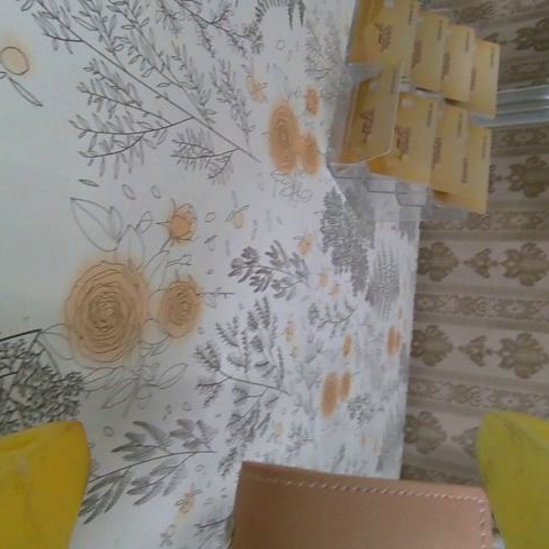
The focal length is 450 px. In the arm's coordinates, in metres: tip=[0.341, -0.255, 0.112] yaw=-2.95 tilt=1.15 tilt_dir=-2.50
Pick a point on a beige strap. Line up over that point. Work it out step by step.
Beige strap: pixel (288, 508)
Spot straight below the gripper: (8, 385)
Offset right in the image: about 0.009 m
Offset up in the image: about -0.021 m
Image right, in the arm's axes = (cos(yaw), sin(yaw)) = (cos(-2.95), sin(-2.95)) = (-0.982, -0.190)
Image up, in the arm's axes = (-sin(yaw), cos(yaw)) = (0.190, -0.982)
Move = offset right * image right + offset up * image up = 0.009 * (-0.982, -0.190) + (-0.021) * (0.190, -0.982) = (-0.013, 0.019) m
New position = tip + move = (0.341, -0.255) + (-0.013, 0.019) = (0.328, -0.236) m
Length of the move = sqrt((-0.013)^2 + 0.019^2) = 0.023 m
Lined up before the move (within 0.02 m)? 0.023 >= 0.02, so no
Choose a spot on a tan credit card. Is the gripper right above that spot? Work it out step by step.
Tan credit card: pixel (428, 54)
Spot straight below the gripper: (8, 385)
Offset right in the image: about 0.346 m
Offset up in the image: about 0.219 m
Image right, in the arm's axes = (cos(yaw), sin(yaw)) = (cos(-2.95), sin(-2.95)) = (-0.982, -0.190)
Image up, in the arm's axes = (-sin(yaw), cos(yaw)) = (0.190, -0.982)
Move = offset right * image right + offset up * image up = 0.346 * (-0.982, -0.190) + 0.219 * (0.190, -0.982) = (-0.298, -0.281) m
New position = tip + move = (0.341, -0.255) + (-0.298, -0.281) = (0.043, -0.536) m
Length of the move = sqrt((-0.298)^2 + (-0.281)^2) = 0.410 m
Lined up (within 0.02 m)? 0.410 >= 0.02, so no
